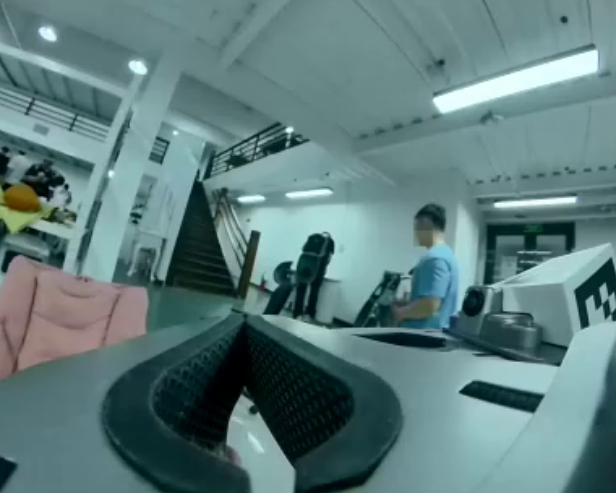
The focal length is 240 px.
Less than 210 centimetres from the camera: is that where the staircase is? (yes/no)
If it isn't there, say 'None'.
no
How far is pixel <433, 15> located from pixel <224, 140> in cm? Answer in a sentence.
I get 428 centimetres.
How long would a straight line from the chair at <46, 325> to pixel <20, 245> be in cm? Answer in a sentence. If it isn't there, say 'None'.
My estimate is 65 centimetres.
